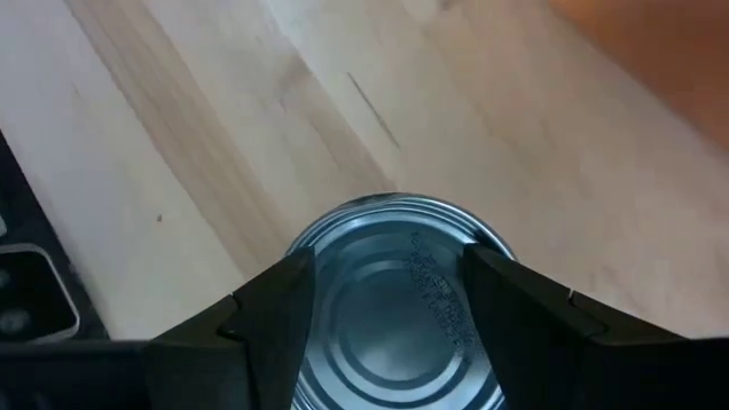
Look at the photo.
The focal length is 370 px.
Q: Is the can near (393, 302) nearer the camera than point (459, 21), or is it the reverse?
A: The can near (393, 302)
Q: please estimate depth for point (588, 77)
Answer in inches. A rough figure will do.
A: 5 in
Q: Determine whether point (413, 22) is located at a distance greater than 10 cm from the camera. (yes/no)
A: Yes
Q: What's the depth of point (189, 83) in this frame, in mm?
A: 162 mm
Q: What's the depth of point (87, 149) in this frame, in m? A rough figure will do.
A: 0.17 m
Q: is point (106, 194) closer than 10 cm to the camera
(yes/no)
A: No
